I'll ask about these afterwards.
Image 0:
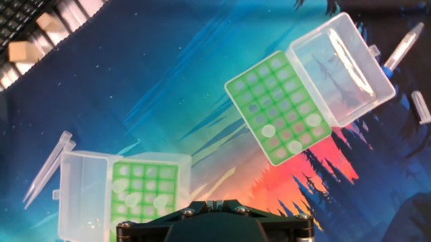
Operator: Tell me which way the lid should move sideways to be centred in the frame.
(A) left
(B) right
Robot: (A) left
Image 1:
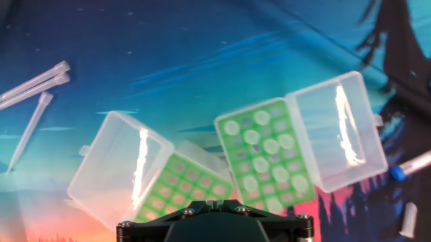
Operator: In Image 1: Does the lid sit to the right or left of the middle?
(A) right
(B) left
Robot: (B) left
